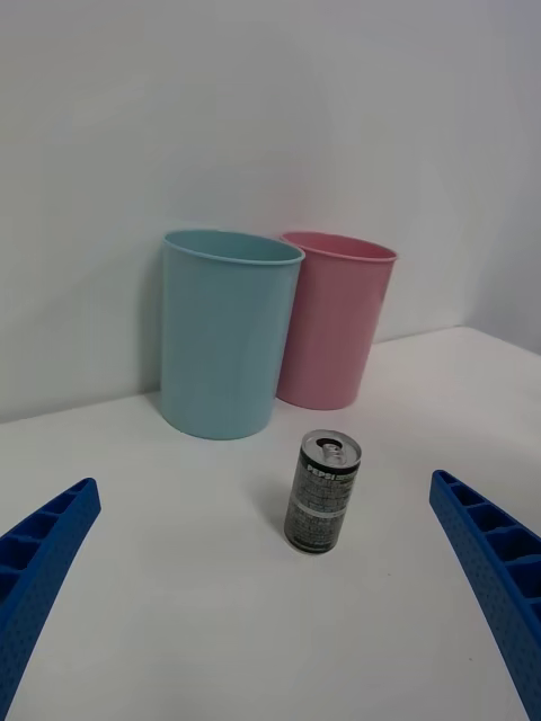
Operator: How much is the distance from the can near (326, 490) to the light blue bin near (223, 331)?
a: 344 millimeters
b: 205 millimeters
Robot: b: 205 millimeters
